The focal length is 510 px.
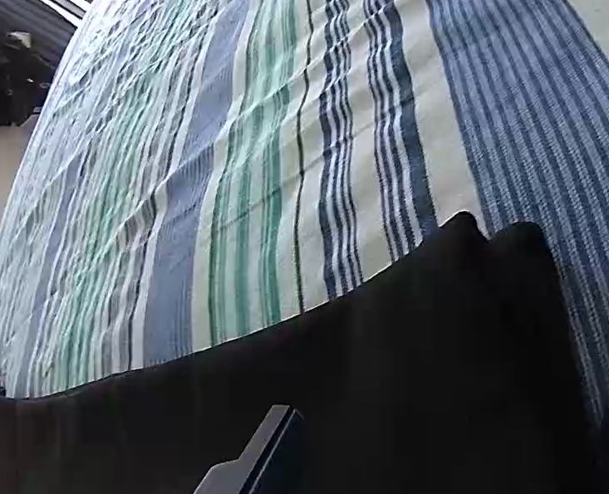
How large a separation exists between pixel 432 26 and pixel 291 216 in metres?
0.10

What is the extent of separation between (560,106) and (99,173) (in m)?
0.51

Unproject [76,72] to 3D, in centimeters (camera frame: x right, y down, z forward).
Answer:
(-58.6, -42.1, 112.9)

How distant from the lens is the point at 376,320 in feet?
0.46

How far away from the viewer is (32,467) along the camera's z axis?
33.3 centimetres

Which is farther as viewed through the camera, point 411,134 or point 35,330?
point 35,330

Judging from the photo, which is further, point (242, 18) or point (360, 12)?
point (242, 18)

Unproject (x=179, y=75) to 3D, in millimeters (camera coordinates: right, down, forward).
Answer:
(-133, -169, 485)

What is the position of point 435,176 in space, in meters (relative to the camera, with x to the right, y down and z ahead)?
(0.042, -0.023, 0.162)

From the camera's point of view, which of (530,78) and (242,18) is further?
(242,18)

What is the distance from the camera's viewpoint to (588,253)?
0.370 feet

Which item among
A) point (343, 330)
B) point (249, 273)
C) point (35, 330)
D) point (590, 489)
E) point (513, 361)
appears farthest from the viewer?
point (35, 330)

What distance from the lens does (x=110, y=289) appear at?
1.187ft

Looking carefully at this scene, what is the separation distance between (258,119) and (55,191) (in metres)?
0.54

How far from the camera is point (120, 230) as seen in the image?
397mm

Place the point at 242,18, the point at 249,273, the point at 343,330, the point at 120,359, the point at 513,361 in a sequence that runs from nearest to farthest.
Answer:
the point at 513,361
the point at 343,330
the point at 249,273
the point at 120,359
the point at 242,18

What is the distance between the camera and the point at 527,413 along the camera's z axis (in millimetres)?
102

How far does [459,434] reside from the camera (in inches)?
4.27

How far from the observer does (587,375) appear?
0.337ft

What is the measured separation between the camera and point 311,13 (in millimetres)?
312

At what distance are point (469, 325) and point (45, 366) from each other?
43.6cm

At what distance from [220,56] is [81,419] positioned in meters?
0.30

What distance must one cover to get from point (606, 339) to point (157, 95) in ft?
1.65
